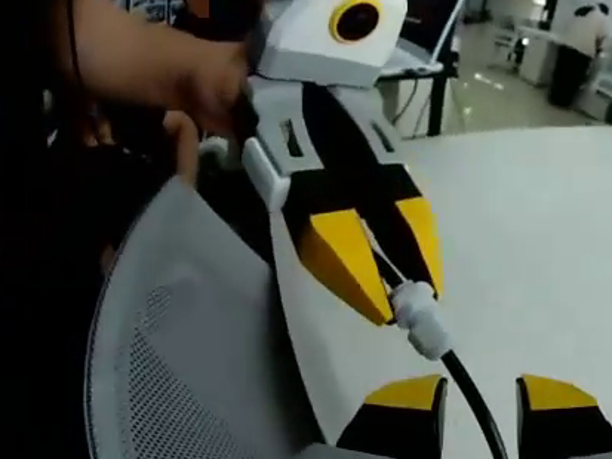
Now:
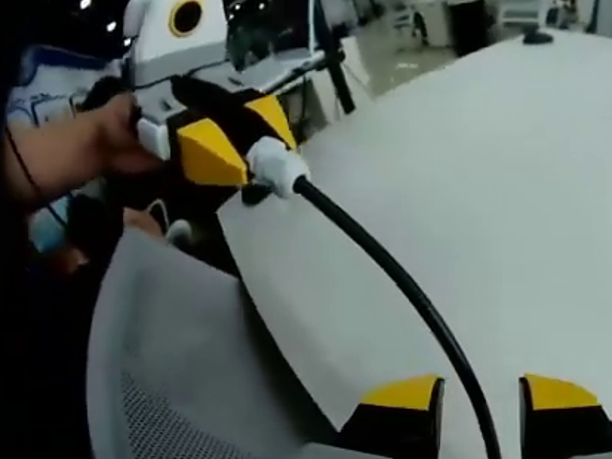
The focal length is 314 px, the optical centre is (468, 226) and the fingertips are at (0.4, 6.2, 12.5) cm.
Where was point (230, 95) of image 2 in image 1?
[378, 168]
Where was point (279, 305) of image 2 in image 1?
[305, 323]
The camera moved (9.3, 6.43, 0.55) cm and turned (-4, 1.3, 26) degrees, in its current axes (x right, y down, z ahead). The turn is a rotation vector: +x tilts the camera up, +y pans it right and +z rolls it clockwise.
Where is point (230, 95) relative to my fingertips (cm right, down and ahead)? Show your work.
Match in image 1: (378, 168)
Lens distortion: too large to triangulate
Estimated depth ~ 13.8 cm
Right of the camera ~ -14.6 cm
Down from the camera ~ -8.0 cm
Offset = (right, down, depth) - fingertips = (-14.6, -8.0, 13.8) - (0.4, 6.2, 12.5) = (-15.0, -14.2, 1.3) cm
Would the fingertips close on that exact spot? no
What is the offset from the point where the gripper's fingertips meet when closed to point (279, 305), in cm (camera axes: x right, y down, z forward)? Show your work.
Match in image 1: (305, 323)
Lens distortion: too large to triangulate
Estimated depth ~ 27.5 cm
Right of the camera ~ -19.6 cm
Down from the camera ~ 8.3 cm
Offset = (right, down, depth) - fingertips = (-19.6, 8.3, 27.5) - (0.4, 6.2, 12.5) = (-20.0, 2.1, 15.0) cm
Would the fingertips close on that exact spot? no
